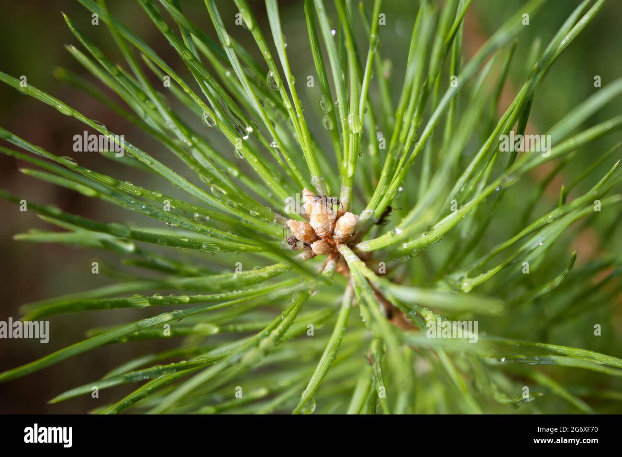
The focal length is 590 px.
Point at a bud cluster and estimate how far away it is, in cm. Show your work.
Location: (321, 224)
Edge pixels: (287, 239), (357, 215)
Apparent size = sqrt((357 - 287)^2 + (239 - 215)^2) = 74 px
Actual size ≈ 1.2 cm
Depth = focal length * actual size / apparent size = 590 * 1.2 / 74 = 9.6 cm
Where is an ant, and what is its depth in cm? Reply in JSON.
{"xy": [327, 200], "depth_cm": 9.4}
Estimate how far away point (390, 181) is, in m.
0.09
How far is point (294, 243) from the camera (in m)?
0.10
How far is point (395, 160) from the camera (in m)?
0.09
